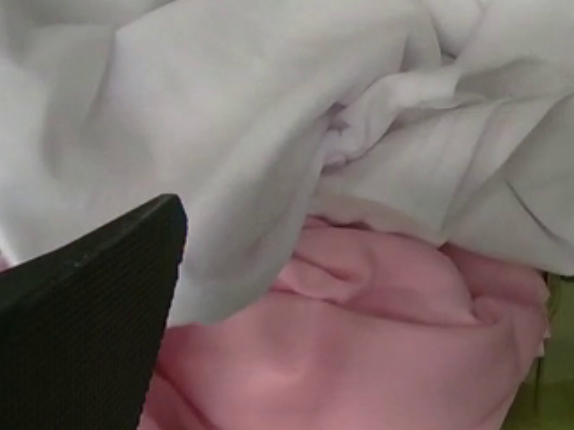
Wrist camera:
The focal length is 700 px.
Prompt: You're trying to reach the white cloth near (461, 63). Move left or right?
[A] left [B] right
Response: [B]

Prompt: How much does the wrist need to advance for the fingertips to be even with the white cloth near (461, 63)?
[A] 1 in [B] 3 in
Response: [B]

